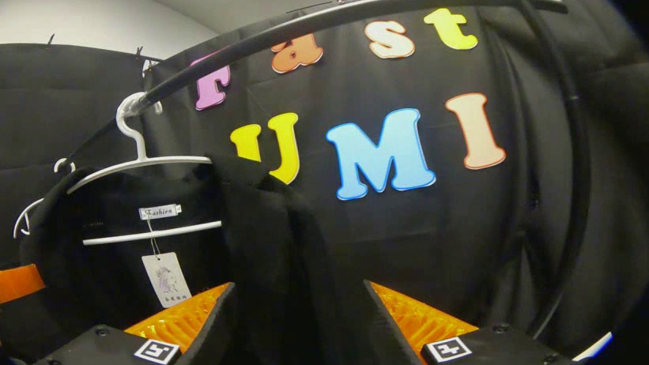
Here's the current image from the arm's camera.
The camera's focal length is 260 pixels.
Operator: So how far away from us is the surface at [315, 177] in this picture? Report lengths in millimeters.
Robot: 882 mm
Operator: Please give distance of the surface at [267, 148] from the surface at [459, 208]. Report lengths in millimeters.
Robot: 730 mm
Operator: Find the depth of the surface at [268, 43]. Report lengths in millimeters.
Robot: 171 mm
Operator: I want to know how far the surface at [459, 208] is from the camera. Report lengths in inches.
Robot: 29.4 in
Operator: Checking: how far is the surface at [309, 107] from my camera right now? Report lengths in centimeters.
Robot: 89.0 cm
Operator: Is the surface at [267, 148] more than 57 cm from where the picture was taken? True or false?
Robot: true
